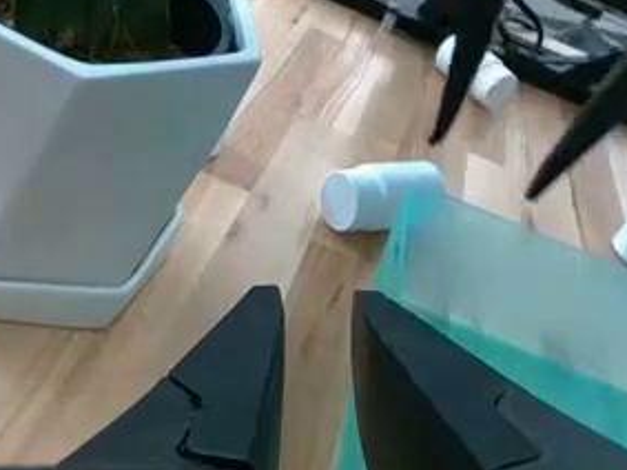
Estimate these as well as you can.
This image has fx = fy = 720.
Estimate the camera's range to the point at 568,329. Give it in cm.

I'd say 39.9 centimeters.

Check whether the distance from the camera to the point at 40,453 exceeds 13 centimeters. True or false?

True.

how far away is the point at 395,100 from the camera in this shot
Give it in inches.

Somewhere near 24.0 inches.

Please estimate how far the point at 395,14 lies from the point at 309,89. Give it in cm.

About 23.3 centimeters, straight-line.

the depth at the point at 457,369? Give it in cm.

Depth: 8.0 centimeters.

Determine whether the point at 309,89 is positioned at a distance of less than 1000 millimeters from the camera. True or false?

True.

